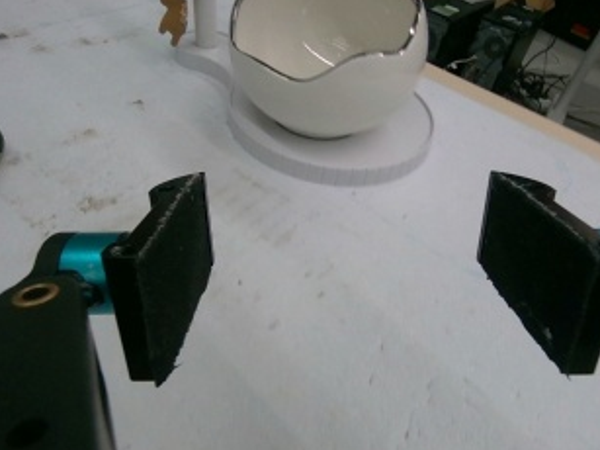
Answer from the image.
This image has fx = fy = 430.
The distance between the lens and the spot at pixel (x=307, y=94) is 255 mm.
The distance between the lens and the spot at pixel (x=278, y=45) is 331 mm.
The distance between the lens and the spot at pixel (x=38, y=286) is 72 mm.
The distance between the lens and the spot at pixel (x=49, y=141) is 295 mm.
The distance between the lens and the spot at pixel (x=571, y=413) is 199 mm.
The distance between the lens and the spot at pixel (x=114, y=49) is 395 mm.
